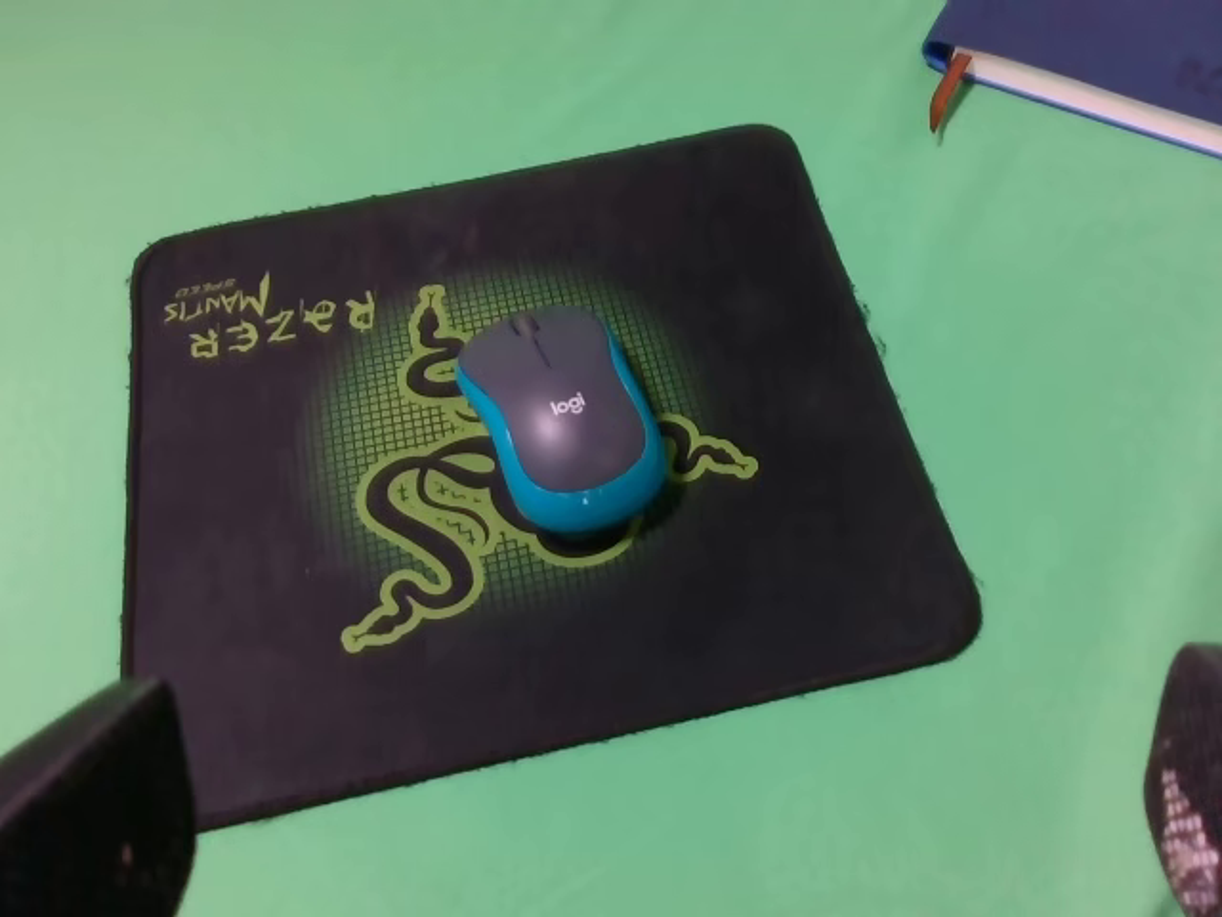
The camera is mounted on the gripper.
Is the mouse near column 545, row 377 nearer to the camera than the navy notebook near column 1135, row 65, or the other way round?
Closer: the mouse
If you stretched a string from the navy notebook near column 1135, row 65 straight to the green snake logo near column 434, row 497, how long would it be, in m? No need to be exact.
Close to 0.32 m.
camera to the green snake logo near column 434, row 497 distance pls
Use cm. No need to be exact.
It's roughly 39 cm from the lens.
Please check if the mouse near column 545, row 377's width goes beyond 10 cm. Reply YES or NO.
NO
